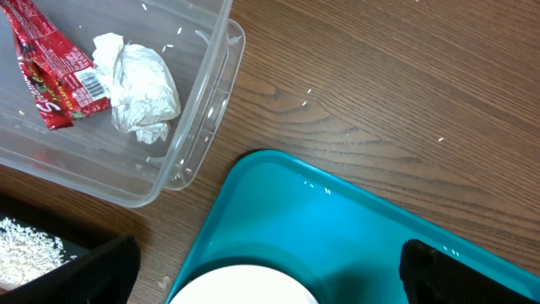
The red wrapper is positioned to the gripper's left.
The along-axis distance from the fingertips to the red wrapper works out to 7.0 inches.
